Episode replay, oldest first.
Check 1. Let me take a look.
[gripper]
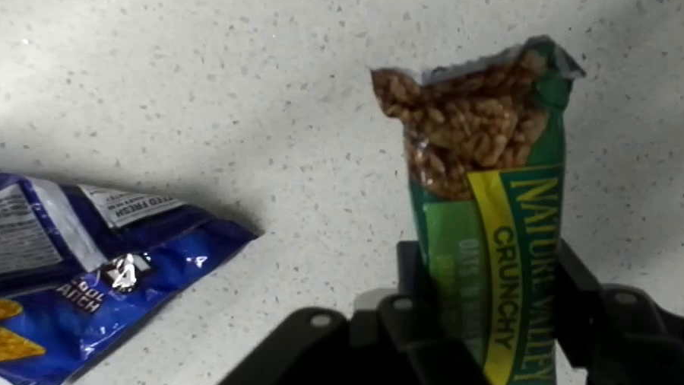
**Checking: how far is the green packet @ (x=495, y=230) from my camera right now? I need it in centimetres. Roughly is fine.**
14 cm

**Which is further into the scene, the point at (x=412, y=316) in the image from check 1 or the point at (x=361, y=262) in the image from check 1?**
the point at (x=361, y=262) in the image from check 1

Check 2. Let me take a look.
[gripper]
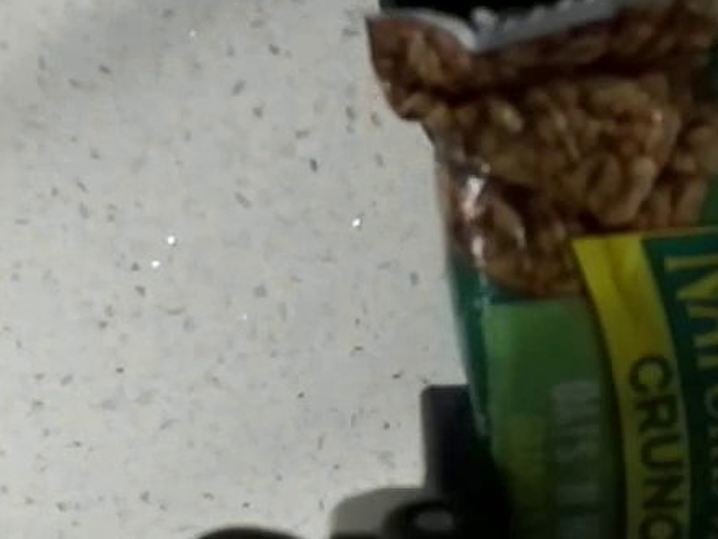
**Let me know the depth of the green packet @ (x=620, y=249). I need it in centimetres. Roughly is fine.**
13 cm

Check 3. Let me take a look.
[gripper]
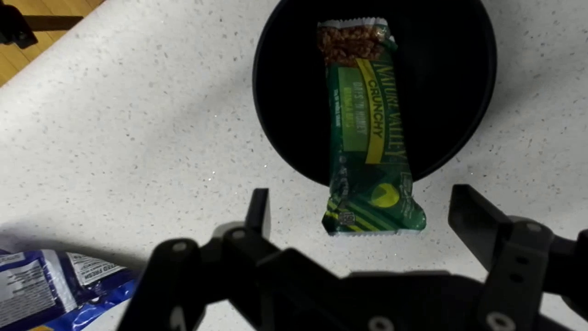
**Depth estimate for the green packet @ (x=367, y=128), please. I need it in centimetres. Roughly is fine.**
18 cm

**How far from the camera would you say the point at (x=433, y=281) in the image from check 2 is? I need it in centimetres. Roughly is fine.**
27 cm

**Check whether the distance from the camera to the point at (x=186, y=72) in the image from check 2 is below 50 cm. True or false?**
true

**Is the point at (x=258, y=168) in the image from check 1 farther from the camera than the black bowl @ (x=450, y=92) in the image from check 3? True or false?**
true

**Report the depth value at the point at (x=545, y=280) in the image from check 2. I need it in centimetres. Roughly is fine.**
13 cm

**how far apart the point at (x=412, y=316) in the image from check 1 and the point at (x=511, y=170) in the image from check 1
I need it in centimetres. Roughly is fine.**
4 cm

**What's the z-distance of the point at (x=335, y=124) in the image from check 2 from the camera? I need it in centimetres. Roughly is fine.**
26 cm

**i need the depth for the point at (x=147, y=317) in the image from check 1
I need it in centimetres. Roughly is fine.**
28 cm

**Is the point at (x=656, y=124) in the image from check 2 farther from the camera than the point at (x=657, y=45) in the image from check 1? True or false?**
false

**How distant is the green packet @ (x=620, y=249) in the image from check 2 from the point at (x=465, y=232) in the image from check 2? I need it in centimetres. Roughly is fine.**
2 cm

